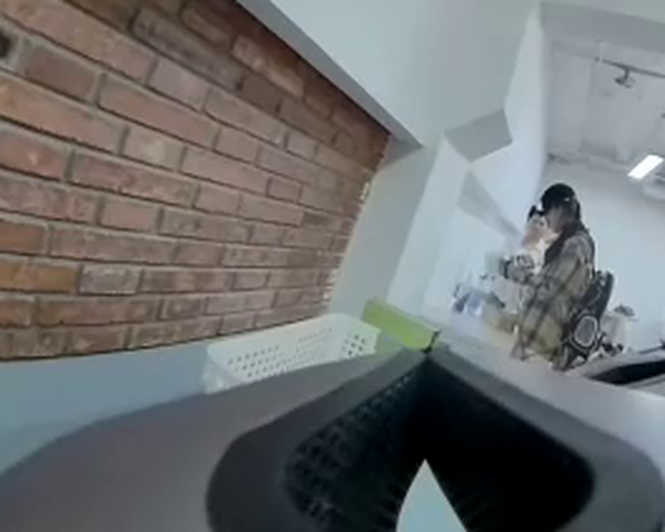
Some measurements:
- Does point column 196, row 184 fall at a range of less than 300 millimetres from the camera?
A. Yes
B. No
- B
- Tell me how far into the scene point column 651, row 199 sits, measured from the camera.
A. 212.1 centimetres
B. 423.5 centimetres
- B
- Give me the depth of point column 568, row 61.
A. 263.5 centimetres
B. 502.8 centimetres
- A
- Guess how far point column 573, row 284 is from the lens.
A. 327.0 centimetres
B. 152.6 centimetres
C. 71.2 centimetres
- B
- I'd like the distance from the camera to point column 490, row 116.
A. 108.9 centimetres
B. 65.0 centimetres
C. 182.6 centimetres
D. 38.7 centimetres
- A
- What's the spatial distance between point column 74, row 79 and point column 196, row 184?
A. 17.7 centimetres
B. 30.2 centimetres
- B
